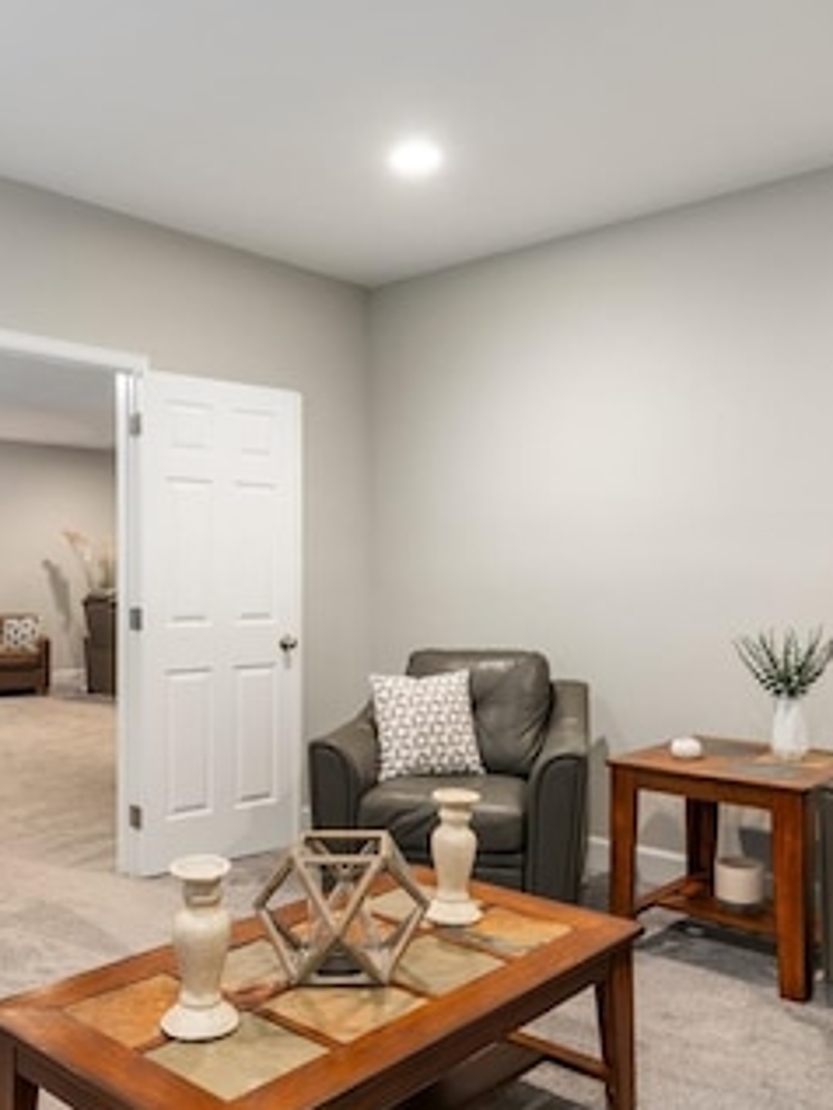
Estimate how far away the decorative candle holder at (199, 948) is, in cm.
170.2
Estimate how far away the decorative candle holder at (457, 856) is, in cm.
226.2
